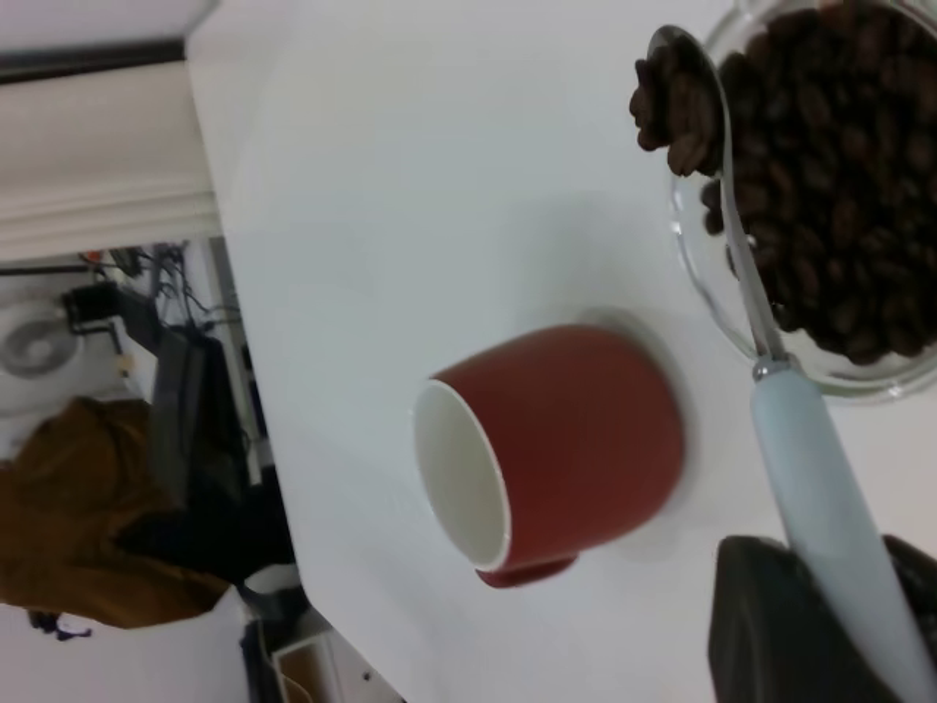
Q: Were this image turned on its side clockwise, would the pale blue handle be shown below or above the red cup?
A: Below.
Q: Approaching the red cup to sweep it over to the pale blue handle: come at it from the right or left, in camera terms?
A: Left.
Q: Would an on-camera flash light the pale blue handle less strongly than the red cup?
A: No.
